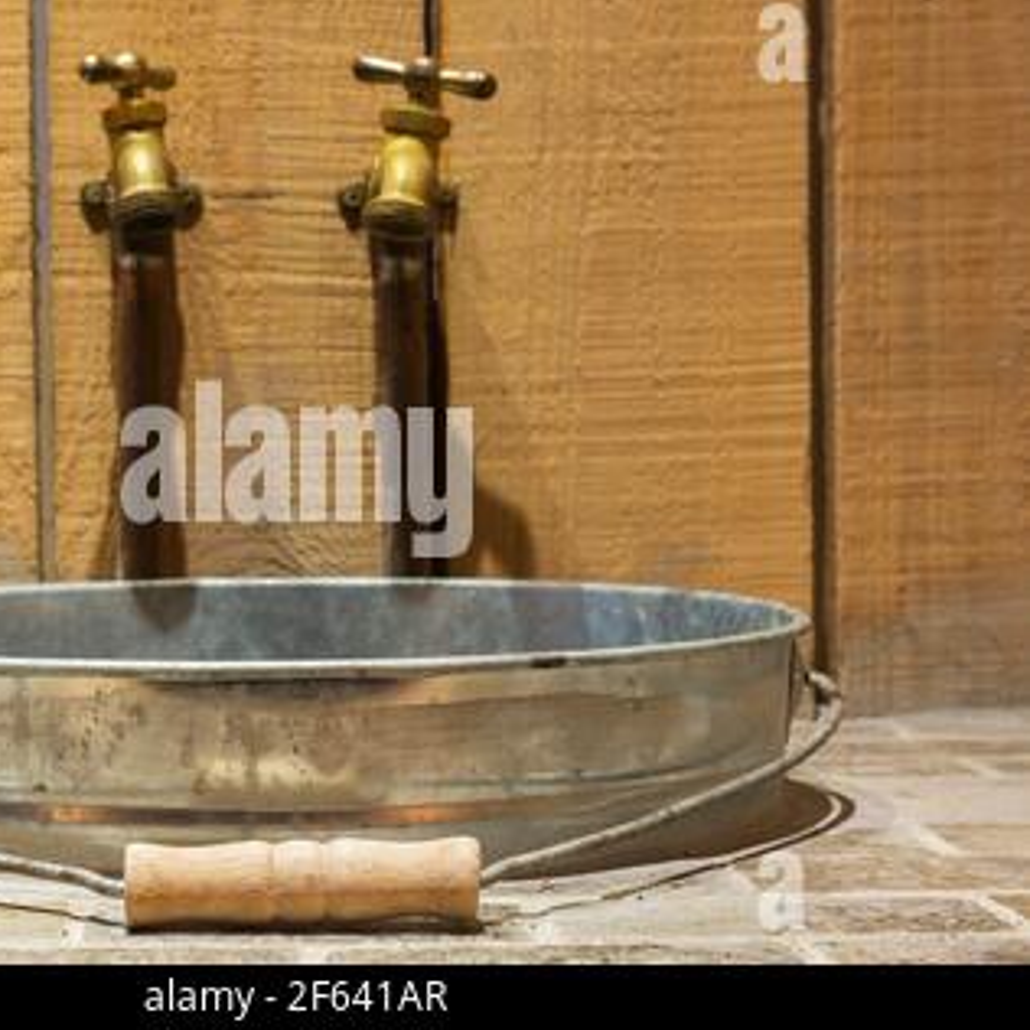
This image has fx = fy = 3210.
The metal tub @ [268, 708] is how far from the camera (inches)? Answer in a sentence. Relative to the camera, the metal tub @ [268, 708] sits at a depth of 46.1 in.
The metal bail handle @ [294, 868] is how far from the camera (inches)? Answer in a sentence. Relative to the camera, the metal bail handle @ [294, 868] sits at a depth of 44.6 in.
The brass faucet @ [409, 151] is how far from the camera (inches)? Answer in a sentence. Relative to the camera, the brass faucet @ [409, 151] sits at a depth of 57.2 in.
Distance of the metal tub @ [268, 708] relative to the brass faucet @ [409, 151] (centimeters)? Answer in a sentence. The vector from the brass faucet @ [409, 151] to the metal tub @ [268, 708] has a length of 37.1 cm.
